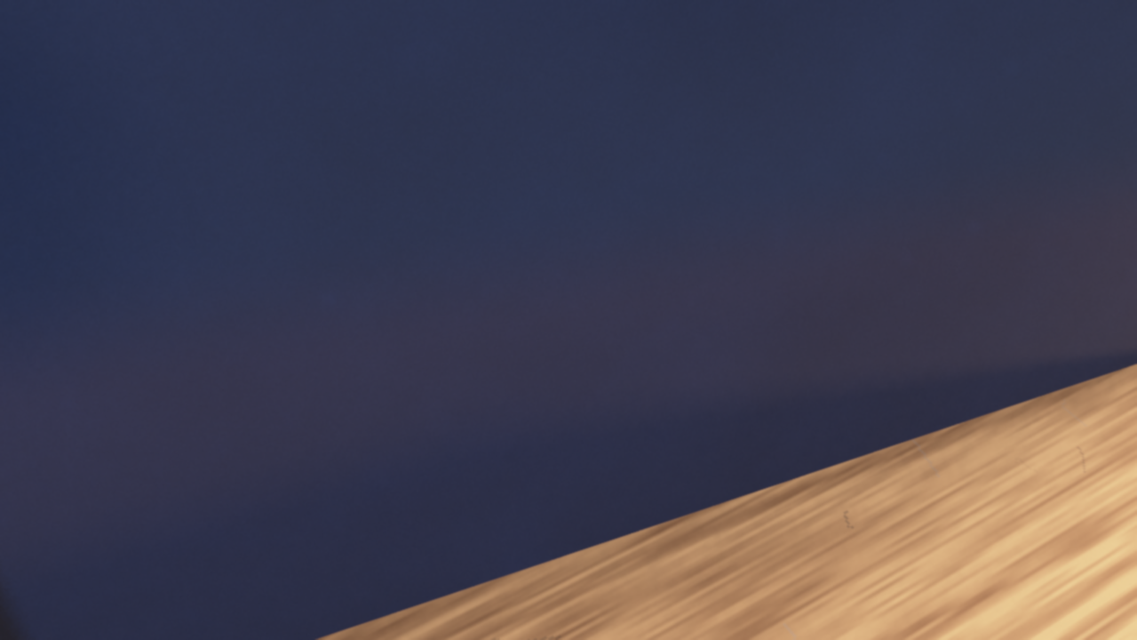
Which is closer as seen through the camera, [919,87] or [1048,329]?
[919,87]

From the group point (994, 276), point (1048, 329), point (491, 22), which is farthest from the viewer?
point (1048, 329)

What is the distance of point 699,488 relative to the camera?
0.988 ft

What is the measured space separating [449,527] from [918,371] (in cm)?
11.9

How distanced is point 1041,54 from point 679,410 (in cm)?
10.2

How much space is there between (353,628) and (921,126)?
0.160 metres

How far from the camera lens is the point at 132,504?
0.230 meters

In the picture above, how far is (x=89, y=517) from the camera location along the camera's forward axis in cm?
22.7

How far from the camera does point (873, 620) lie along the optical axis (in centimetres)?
28.7

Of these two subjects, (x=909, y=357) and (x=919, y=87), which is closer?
(x=919, y=87)

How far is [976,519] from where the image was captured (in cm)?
30.8

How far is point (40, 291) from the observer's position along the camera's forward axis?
0.631 feet

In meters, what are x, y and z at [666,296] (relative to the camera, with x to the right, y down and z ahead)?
(0.019, -0.005, 0.251)

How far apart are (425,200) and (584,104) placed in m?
0.031

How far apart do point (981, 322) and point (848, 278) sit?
2.00 inches

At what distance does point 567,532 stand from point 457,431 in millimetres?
51

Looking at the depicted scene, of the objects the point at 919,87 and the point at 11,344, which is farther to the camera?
the point at 919,87

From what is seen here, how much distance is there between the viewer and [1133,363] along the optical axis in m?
0.348

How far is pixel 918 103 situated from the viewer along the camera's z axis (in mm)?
244

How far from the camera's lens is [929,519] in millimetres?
308

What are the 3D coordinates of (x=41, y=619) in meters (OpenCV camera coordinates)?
(-0.098, 0.056, 0.239)

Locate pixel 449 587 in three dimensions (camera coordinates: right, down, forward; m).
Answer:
(-0.027, 0.060, 0.286)

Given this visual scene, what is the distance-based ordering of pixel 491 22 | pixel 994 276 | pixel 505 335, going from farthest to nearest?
pixel 994 276 → pixel 505 335 → pixel 491 22
